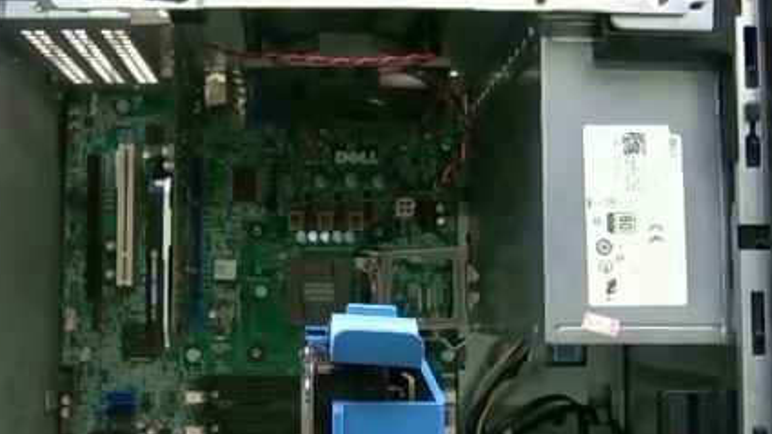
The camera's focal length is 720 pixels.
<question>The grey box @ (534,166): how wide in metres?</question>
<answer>About 0.122 m</answer>
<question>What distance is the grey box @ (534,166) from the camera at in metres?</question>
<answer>About 0.318 m</answer>
